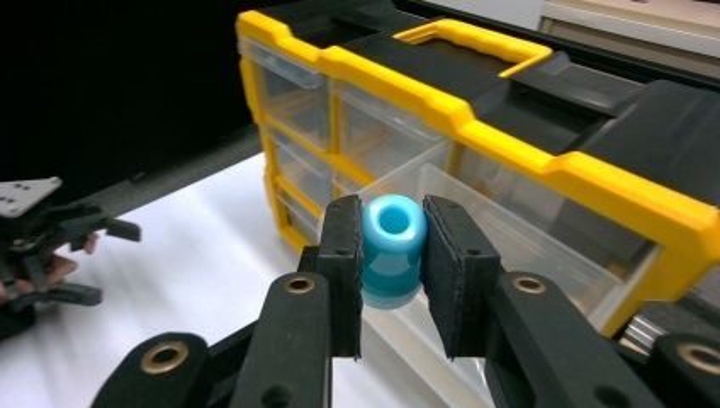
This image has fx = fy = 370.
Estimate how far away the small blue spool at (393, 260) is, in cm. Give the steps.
Physical span ≈ 3.1 cm
Endpoints: (393, 196), (393, 306)
Span in the image = 306 − 196 = 110 px
Distance from the camera = focal length × physical span ÷ span in the image = 370 × 3.1 ÷ 110 = 10.4 cm
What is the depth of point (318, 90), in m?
0.314
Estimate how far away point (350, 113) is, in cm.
30.4
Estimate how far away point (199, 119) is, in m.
1.560
